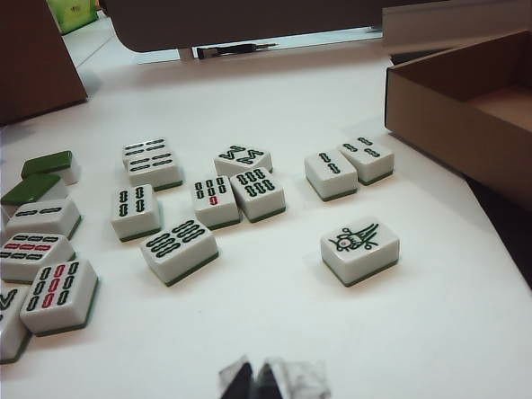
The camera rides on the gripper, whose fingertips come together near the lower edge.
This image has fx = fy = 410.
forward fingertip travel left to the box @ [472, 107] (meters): 0.24
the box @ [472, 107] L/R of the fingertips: right
